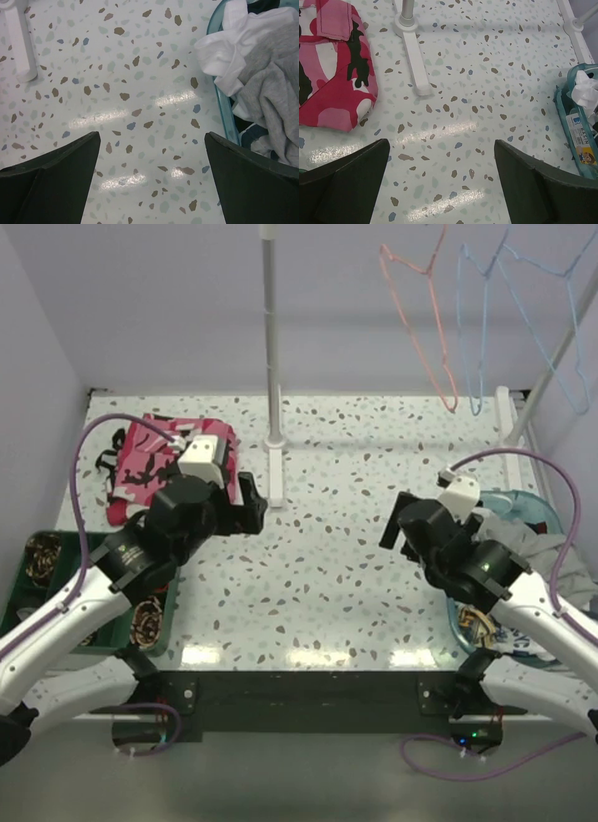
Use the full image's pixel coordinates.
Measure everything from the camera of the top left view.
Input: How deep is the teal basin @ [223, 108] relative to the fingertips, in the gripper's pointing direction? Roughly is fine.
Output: 0.07 metres.
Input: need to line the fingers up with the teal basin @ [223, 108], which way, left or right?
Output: Right.
